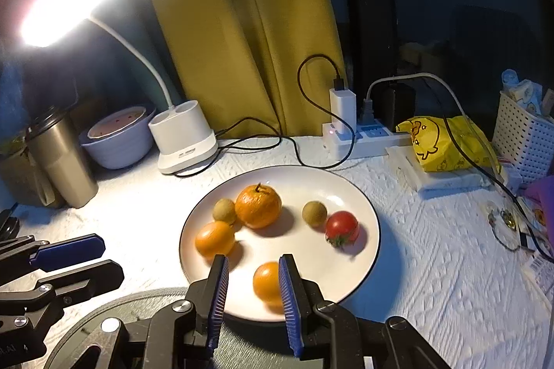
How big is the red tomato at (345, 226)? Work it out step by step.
True size: about 2.9 cm
Edges: (325, 232), (358, 223)
Apparent size = sqrt((358 - 325)^2 + (232 - 223)^2) = 34 px
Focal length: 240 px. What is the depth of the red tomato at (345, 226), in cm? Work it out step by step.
Depth = focal length * true size / apparent size = 240 * 2.9 / 34 = 20.5 cm
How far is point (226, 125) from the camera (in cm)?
40.5
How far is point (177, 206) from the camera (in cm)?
29.6
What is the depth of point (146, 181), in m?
0.354
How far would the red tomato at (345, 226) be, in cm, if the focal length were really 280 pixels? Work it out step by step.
Depth = focal length * true size / apparent size = 280 * 2.9 / 34 = 23.9 cm
